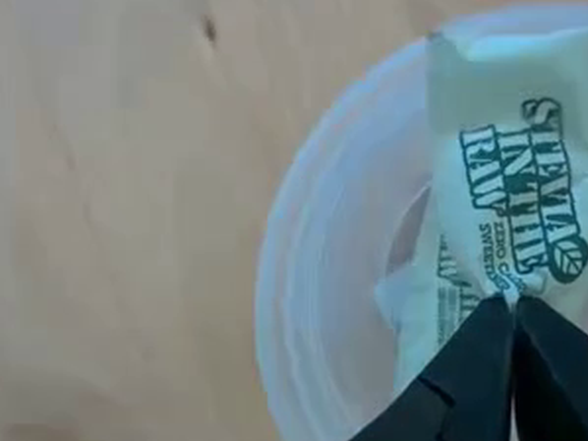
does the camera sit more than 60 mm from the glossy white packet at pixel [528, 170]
yes
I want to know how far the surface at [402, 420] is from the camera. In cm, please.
Around 6.4 cm.
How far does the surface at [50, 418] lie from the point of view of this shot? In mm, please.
Looks like 180 mm.
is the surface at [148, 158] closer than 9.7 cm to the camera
no
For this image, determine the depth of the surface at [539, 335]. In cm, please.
Looks like 8.3 cm.
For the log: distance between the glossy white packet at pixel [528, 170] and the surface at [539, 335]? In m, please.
Straight line: 0.039 m.
